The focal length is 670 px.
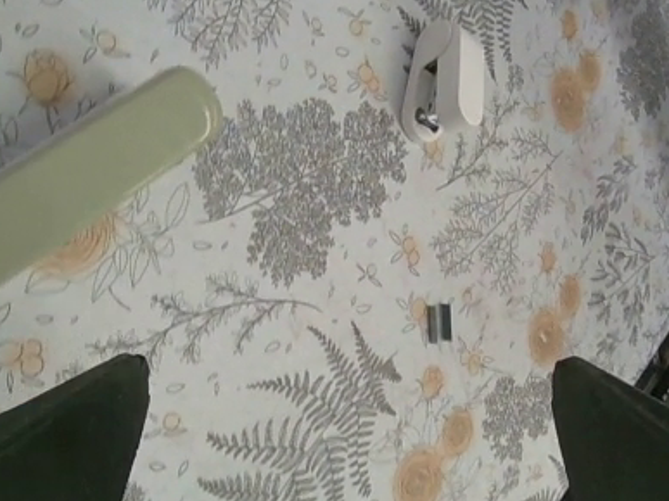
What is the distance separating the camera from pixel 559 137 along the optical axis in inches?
18.75

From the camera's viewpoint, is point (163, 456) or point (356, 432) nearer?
point (163, 456)

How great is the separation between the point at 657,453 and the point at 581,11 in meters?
0.478

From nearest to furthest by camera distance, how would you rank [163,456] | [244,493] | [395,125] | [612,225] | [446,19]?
[163,456] < [244,493] < [395,125] < [446,19] < [612,225]

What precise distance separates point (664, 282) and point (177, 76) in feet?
1.608

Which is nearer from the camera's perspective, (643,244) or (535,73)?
(535,73)

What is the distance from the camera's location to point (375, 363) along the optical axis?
0.360 m

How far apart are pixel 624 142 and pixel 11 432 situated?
533 mm

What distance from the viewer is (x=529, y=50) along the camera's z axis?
0.458 metres

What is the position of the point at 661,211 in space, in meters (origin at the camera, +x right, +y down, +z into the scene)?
(0.284, -0.034, 0.573)

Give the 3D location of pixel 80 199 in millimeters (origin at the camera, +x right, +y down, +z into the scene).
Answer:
(-82, -16, 220)

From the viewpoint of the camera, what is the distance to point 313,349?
13.17 inches

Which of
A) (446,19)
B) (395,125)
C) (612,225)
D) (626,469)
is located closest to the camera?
(626,469)

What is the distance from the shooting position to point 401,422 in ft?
1.214

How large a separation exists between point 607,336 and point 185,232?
1.176 ft

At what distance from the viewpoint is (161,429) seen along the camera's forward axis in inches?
11.14

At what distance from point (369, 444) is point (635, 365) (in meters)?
0.293

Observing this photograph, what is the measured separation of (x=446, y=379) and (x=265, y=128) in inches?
7.13

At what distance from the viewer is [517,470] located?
0.435 meters

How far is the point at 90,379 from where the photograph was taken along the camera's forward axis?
0.125 metres

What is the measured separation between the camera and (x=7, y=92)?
25.2 centimetres

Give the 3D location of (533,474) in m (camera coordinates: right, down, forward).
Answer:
(0.135, 0.152, 0.445)
